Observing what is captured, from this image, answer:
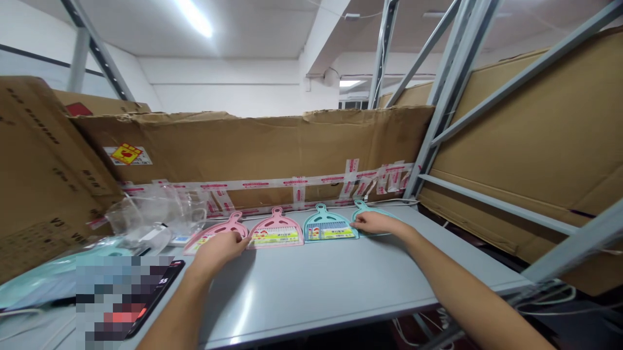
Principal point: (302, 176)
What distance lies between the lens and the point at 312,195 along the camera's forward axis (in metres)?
0.592

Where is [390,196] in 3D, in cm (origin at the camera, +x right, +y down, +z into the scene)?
(39.2, 11.9, 68.7)

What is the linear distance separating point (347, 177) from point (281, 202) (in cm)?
28.5

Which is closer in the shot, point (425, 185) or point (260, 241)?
point (260, 241)

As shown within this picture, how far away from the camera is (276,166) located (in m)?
0.495

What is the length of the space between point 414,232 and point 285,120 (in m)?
0.496

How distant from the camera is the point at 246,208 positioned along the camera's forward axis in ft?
1.960

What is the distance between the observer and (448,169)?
531 mm

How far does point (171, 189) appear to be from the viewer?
0.475 metres

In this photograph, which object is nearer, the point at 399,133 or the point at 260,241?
the point at 260,241

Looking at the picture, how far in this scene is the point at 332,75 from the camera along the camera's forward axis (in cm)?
273.9

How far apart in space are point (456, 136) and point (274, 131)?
571 mm

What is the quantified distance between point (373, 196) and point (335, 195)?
0.591ft

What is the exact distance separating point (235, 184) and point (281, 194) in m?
0.176

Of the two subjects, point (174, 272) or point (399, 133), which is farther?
point (399, 133)

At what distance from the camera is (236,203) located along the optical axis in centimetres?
57.2

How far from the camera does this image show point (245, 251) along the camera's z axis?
0.446 metres

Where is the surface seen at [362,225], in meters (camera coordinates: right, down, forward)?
(0.176, 0.192, 0.452)

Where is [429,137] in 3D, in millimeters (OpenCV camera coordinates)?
(432, -173, 526)

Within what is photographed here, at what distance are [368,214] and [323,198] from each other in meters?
0.213

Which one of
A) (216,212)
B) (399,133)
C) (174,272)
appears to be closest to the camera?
(174,272)

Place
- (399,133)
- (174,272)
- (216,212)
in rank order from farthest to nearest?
1. (216,212)
2. (399,133)
3. (174,272)

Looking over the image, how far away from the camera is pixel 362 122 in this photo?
18.36 inches
